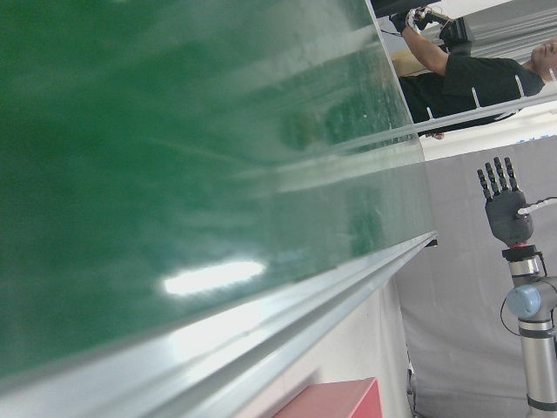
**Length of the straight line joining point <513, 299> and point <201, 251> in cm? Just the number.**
114.4

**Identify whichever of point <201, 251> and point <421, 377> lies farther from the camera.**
point <421, 377>

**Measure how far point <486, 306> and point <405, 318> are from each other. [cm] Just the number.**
29.8

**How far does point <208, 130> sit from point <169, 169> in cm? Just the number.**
1.8

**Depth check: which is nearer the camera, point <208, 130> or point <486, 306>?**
point <208, 130>

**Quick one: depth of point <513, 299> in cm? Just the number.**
102.2

